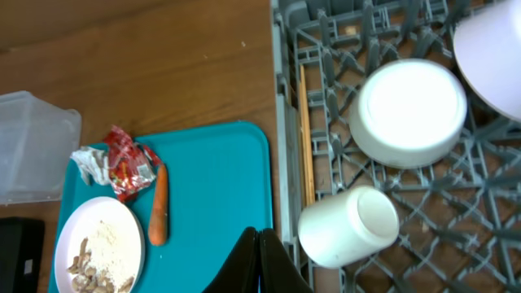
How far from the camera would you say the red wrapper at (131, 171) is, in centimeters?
44.6 cm.
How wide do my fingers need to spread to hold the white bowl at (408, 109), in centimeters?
10.3 cm.
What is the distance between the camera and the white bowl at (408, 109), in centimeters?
26.0 cm.
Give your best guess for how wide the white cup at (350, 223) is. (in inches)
2.4 in.
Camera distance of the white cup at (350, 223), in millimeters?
232 mm.
